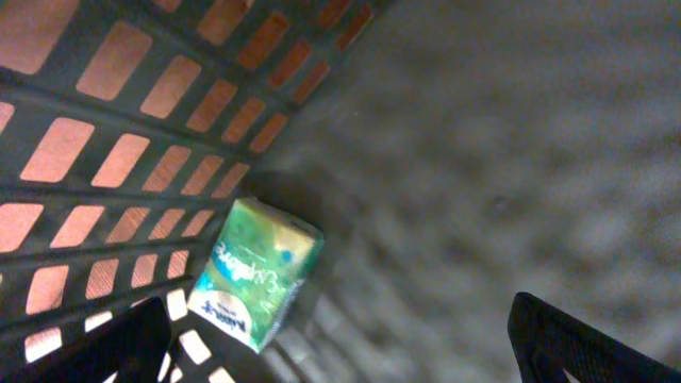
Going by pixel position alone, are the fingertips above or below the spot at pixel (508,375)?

above

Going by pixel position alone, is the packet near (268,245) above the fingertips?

yes

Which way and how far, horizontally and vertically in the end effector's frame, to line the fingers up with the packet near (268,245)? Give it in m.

0.039 to the left, 0.036 down

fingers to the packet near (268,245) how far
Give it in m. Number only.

0.101

